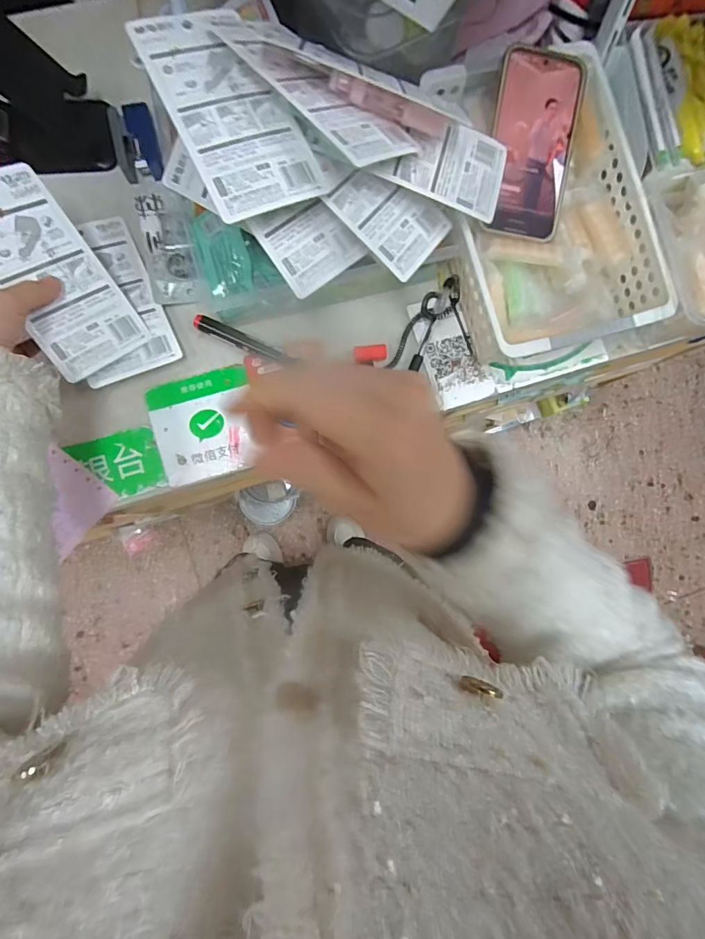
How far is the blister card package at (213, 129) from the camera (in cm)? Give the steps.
Edge pixels: (181, 14), (279, 208)
Physical span across the line of sight ≈ 15.7 cm
Apparent span = sqrt((279 - 181)^2 + (208 - 14)^2) = 217 px
Focal length ≈ 470 px
Distance = focal length * physical span / apparent span = 470 * 15.7 / 217 = 34.0 cm
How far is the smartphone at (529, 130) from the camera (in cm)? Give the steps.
Edge pixels: (548, 49), (513, 236)
Physical span across the line of sight ≈ 17.1 cm
Apparent span = sqrt((548 - 513)^2 + (236 - 49)^2) = 190 px
Distance = focal length * physical span / apparent span = 470 * 17.1 / 190 = 42.3 cm
